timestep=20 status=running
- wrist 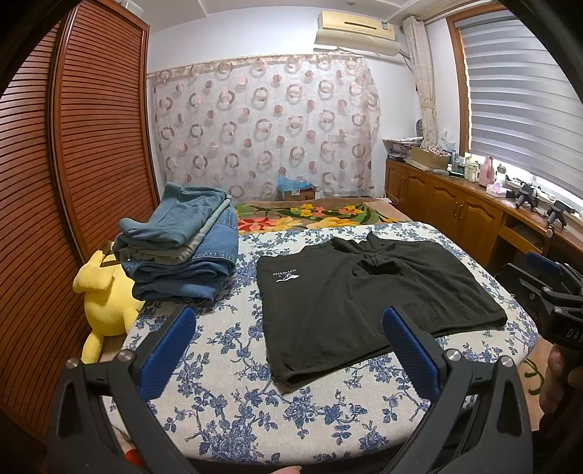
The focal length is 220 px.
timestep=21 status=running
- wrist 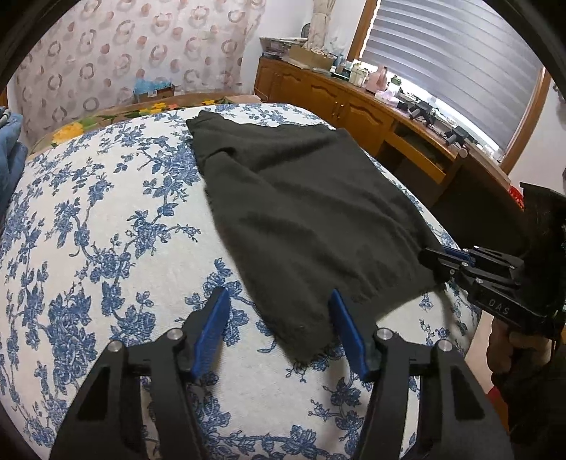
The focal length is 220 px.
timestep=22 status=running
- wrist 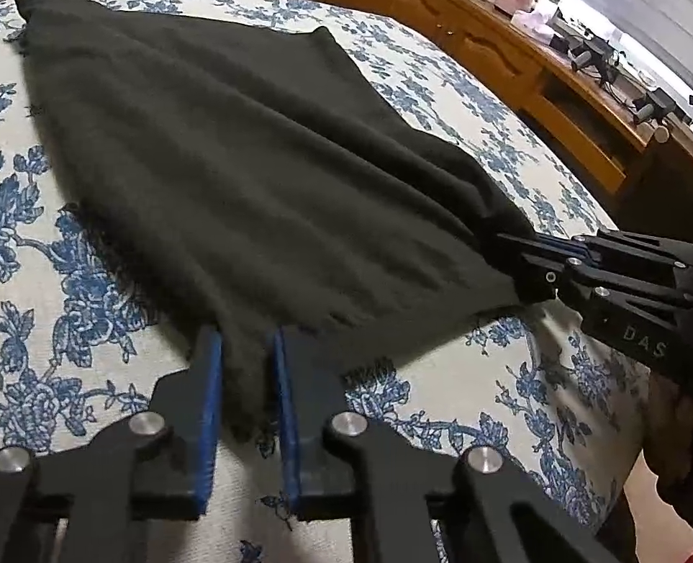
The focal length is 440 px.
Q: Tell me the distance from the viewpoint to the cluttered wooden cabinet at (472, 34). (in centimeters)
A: Approx. 128.1 cm
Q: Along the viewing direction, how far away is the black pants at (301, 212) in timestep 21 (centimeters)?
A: Approx. 17.1 cm
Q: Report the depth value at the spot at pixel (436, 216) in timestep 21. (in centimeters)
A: Approx. 66.8 cm
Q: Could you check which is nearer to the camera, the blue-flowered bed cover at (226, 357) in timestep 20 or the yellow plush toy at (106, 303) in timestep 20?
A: The blue-flowered bed cover
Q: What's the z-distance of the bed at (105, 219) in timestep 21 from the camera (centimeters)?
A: Approx. 13.7 cm
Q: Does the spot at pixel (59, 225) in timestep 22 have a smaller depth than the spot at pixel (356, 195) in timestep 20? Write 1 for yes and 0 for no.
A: 1
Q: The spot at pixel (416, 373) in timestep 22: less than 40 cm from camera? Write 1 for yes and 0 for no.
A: 1
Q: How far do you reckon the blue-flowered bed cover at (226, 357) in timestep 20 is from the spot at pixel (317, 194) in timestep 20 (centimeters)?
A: Approx. 215.7 cm
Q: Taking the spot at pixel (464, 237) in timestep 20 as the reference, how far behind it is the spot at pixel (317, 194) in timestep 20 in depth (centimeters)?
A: Approx. 106.1 cm
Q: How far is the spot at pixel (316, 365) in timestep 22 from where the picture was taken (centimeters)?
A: Approx. 10.4 cm
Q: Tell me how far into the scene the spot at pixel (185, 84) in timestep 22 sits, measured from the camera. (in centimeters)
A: Approx. 18.7 cm
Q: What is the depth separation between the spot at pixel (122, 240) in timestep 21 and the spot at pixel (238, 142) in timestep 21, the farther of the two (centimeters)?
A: Approx. 6.4 cm
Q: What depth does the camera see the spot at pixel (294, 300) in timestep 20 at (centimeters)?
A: Approx. 33.1 cm
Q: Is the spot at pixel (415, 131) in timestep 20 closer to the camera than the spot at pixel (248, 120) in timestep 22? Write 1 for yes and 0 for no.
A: 0
